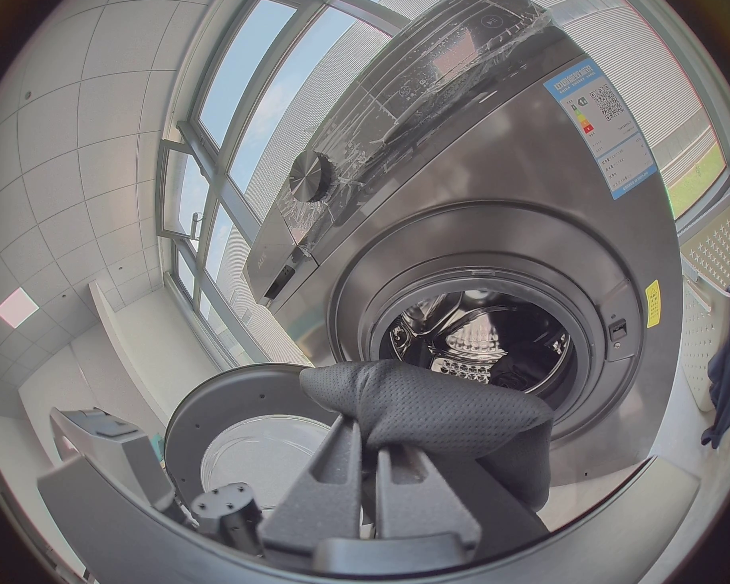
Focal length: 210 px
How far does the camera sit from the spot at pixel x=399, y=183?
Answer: Roughly 7.1 in from the viewpoint.
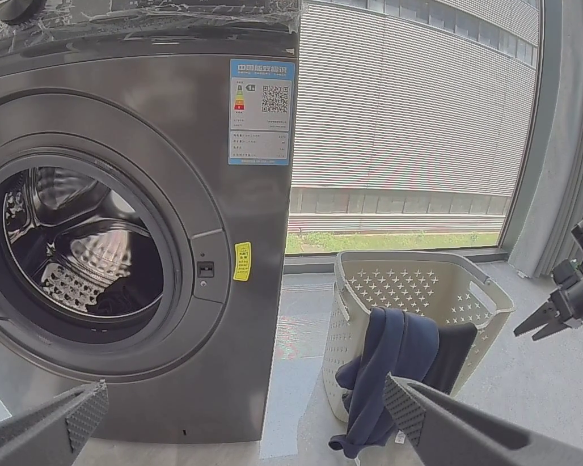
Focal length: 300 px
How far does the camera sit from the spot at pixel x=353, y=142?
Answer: Roughly 46.1 in from the viewpoint.
